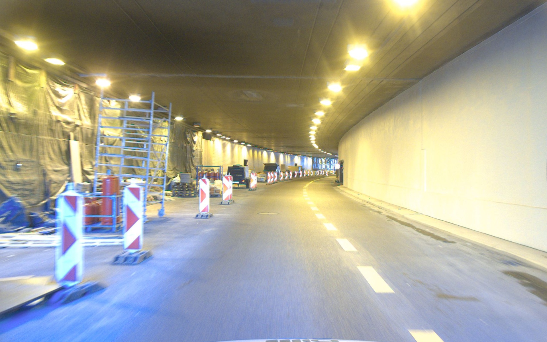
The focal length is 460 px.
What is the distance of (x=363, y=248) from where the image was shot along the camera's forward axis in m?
9.10

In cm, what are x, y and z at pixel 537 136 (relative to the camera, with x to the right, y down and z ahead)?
(492, -57, 872)

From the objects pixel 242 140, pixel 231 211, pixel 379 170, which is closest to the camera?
pixel 231 211

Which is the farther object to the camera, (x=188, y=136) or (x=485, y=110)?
(x=188, y=136)

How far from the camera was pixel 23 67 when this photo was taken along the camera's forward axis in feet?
40.7

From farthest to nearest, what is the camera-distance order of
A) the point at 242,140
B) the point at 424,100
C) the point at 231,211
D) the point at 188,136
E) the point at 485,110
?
the point at 242,140 > the point at 188,136 > the point at 231,211 > the point at 424,100 > the point at 485,110

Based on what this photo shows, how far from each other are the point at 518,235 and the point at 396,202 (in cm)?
973

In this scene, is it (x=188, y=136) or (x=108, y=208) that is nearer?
(x=108, y=208)

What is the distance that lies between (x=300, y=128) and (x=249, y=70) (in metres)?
20.9

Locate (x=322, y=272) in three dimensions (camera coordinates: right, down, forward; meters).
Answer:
(0.68, 1.49, 6.95)

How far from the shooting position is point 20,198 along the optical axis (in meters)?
10.7

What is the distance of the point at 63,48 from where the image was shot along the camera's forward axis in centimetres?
1228

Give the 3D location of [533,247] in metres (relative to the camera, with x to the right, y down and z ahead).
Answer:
(4.85, 1.43, 8.72)

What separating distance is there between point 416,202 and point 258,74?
6985mm

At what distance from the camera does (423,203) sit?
15.4 meters

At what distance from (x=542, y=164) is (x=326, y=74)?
7703 mm

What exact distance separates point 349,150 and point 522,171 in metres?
26.9

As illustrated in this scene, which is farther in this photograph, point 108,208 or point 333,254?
point 108,208

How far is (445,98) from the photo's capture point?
13.4 meters

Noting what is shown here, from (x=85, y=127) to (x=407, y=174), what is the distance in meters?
11.9

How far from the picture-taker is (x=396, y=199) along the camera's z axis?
19156 millimetres

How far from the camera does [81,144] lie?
16.1 metres

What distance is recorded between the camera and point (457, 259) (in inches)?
322
